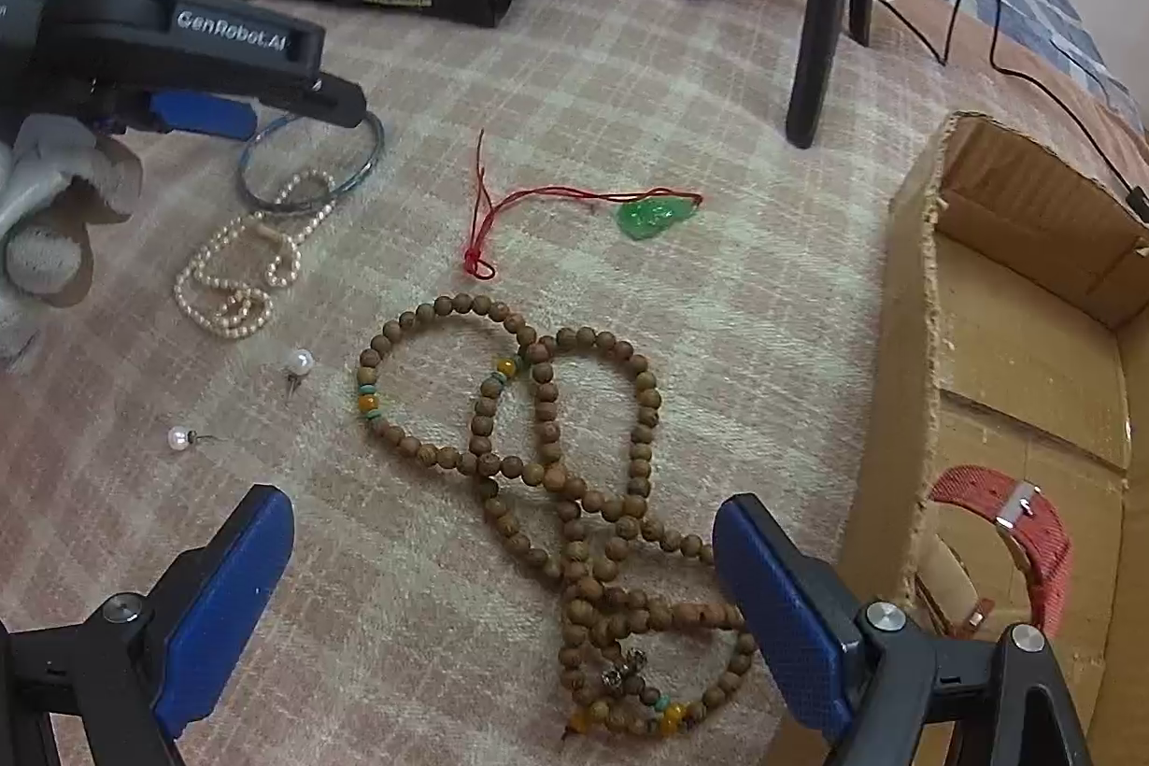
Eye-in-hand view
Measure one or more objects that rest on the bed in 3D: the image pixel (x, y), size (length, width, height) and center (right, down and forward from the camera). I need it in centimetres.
1. brown wooden bead necklace: [607, 687]; [15.0, 8.1, 1.7]; [0.2, 3.1, 16.4] cm

